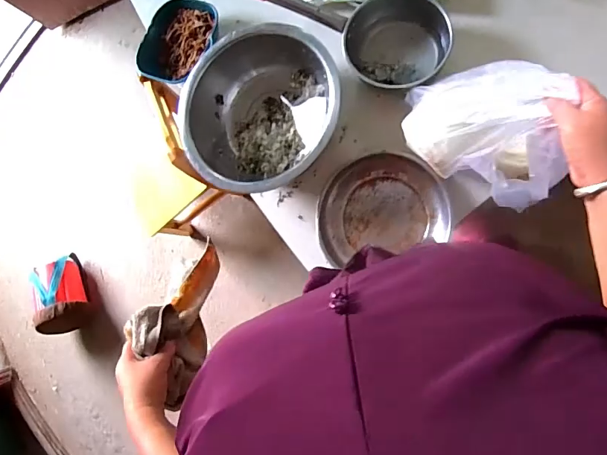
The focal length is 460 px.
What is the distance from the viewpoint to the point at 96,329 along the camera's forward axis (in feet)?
4.929

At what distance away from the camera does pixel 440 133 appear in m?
0.551

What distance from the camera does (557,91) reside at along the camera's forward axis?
369mm

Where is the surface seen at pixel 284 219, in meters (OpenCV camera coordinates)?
(-0.031, -0.013, 0.743)

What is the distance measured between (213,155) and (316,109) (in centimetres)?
19.9

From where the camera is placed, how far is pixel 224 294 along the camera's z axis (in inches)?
57.47

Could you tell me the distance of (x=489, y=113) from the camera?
18.43 inches

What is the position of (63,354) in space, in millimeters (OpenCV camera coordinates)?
(-976, 455, 1560)

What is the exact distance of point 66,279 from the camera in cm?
137.2

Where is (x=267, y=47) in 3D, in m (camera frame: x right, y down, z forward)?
(-0.076, -0.292, 0.729)

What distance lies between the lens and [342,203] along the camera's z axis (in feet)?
2.349

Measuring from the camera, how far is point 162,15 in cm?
75.7

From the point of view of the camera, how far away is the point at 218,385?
27.3 cm
